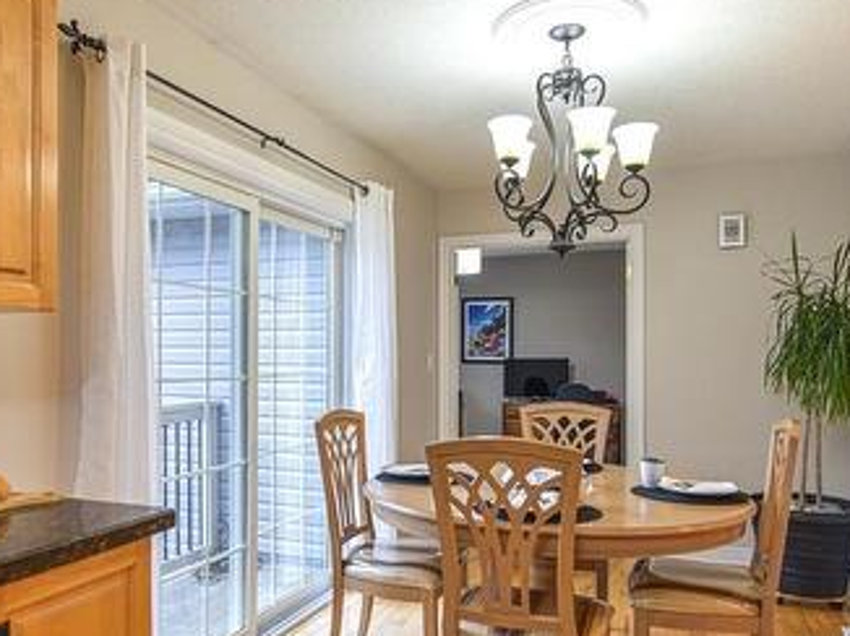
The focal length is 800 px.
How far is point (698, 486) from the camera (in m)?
2.738
